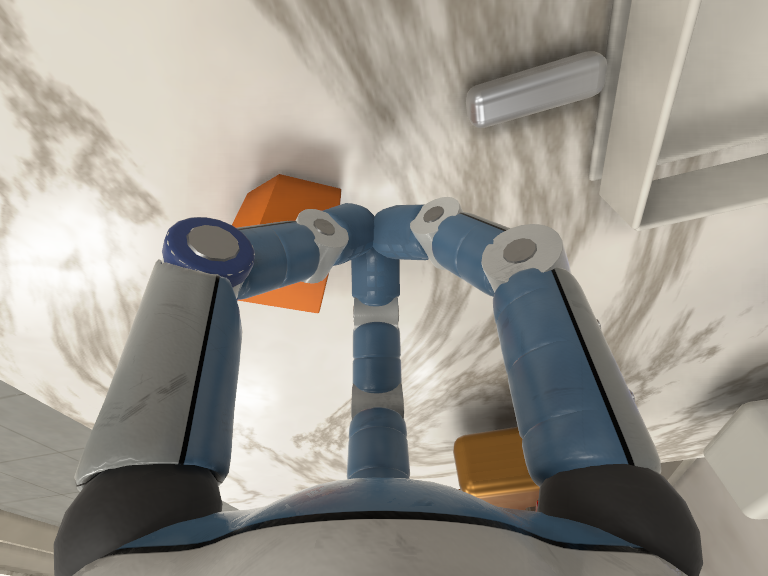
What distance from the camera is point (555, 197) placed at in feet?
0.604

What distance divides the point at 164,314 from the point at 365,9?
0.128 metres

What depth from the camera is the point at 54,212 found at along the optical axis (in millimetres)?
179

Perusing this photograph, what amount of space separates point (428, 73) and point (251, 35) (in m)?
0.068

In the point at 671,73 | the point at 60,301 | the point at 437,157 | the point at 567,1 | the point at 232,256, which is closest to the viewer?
the point at 232,256

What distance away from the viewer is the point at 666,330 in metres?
0.263

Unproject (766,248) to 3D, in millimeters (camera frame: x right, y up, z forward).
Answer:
(228, 24, 213)

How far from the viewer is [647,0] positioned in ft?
0.362

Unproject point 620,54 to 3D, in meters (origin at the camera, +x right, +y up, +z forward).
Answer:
(0.091, 0.090, 0.138)

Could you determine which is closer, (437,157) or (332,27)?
(332,27)

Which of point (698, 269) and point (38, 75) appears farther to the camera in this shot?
point (698, 269)

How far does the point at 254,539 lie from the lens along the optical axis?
0.030 metres

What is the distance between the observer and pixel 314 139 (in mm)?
159

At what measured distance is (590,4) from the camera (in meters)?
0.130

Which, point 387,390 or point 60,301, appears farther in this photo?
point 60,301

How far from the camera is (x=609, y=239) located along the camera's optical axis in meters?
0.204

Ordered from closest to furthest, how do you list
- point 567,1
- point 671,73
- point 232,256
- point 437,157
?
point 232,256
point 671,73
point 567,1
point 437,157

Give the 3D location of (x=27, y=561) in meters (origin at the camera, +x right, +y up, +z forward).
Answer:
(-3.026, -2.322, 3.033)

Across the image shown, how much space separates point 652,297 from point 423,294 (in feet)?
0.506

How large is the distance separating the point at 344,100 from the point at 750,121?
17.8 centimetres

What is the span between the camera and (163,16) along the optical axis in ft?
0.419

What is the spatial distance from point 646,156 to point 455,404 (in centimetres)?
25.2

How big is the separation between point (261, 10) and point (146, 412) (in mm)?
140
